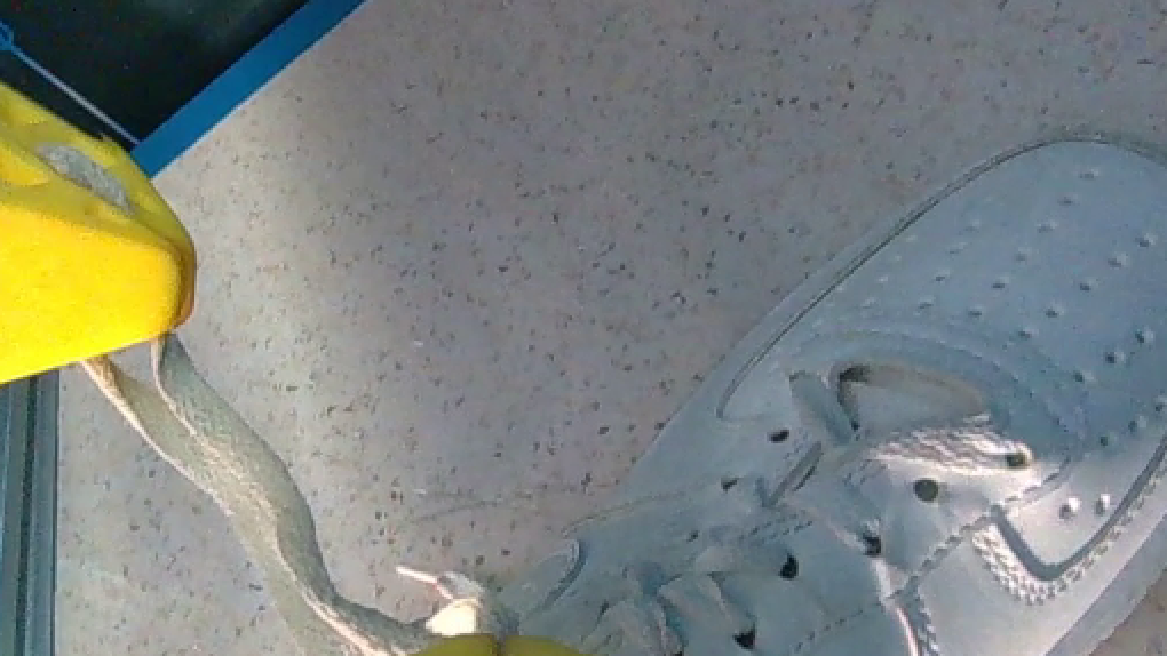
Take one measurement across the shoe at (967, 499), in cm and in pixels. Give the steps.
Real size: about 9.0 cm
Edge pixels: (773, 313), (1108, 634)
Size in the image = sqrt((1108 - 773)^2 + (634 - 313)^2) = 464 px
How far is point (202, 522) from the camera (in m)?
0.341
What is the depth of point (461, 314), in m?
0.320
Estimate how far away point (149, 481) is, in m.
0.370
